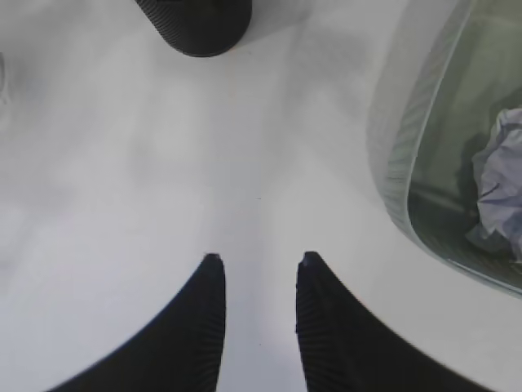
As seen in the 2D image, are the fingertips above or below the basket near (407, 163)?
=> below
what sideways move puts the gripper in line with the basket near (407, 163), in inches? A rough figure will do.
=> right by 3 in
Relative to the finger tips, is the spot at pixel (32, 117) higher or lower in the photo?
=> higher
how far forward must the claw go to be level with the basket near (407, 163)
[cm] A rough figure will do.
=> 11 cm
